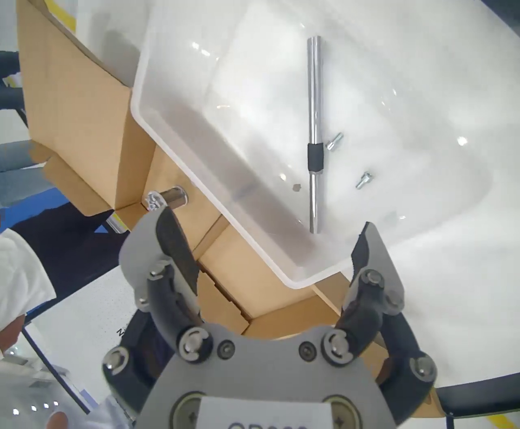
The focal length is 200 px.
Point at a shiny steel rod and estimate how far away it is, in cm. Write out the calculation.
Location: (314, 121)
Endpoints: (315, 36), (315, 234)
Span in the image = 234 - 36 = 198 px
Real span ≈ 22.3 cm
Distance from the camera = focal length × real span / span in the image = 200 × 22.3 / 198 = 22.5 cm
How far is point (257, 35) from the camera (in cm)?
20.7
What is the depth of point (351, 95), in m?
0.195
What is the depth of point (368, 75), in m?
0.180
